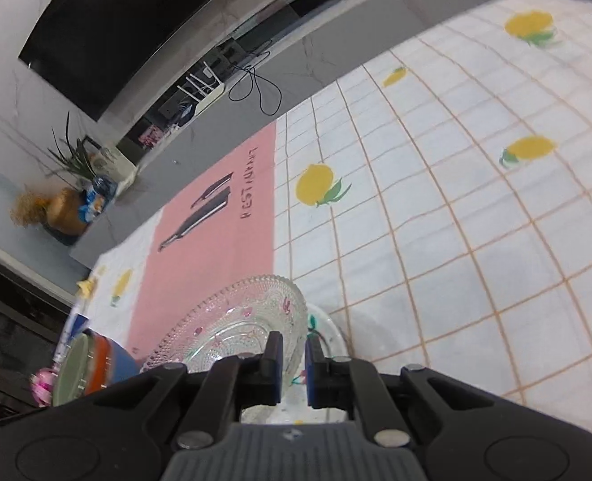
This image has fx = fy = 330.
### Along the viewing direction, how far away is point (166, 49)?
1.454 m

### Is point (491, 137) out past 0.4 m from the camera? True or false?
False

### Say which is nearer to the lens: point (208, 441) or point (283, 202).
Point (208, 441)

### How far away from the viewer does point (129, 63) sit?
1.405 m

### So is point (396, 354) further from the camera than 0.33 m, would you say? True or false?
False

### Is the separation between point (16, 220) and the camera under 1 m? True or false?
False

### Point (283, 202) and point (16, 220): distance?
2.543 m

